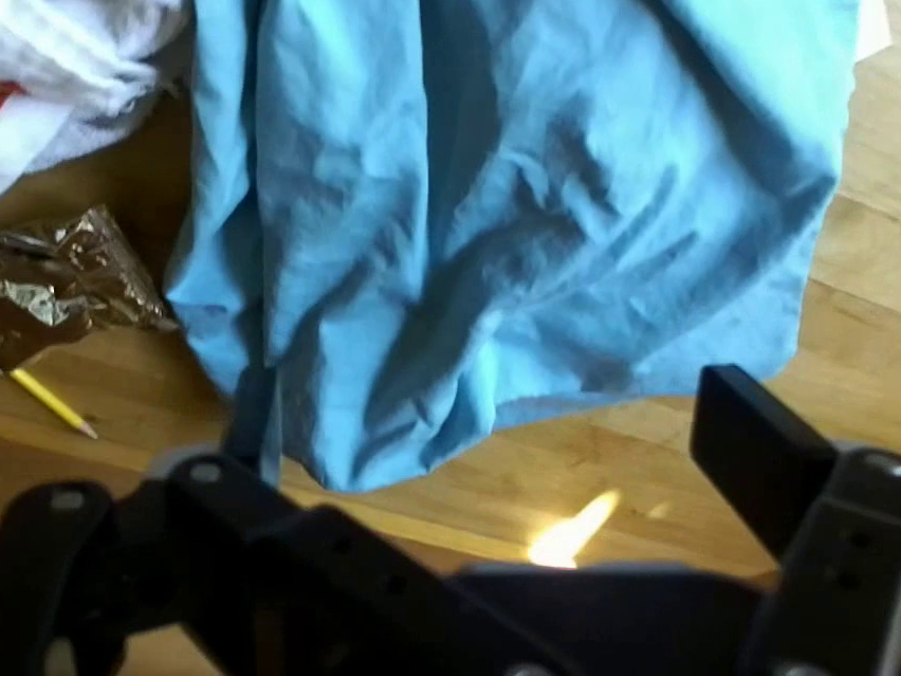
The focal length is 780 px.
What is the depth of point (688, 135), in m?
0.326
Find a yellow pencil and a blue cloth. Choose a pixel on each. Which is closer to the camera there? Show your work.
Yellow pencil: pixel (19, 376), depth ≈ 46.6 cm
Blue cloth: pixel (522, 101), depth ≈ 30.6 cm
Compare the depths: 30.6 < 46.6
Closer to the camera: blue cloth
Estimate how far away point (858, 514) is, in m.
0.097
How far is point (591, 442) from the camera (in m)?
0.510
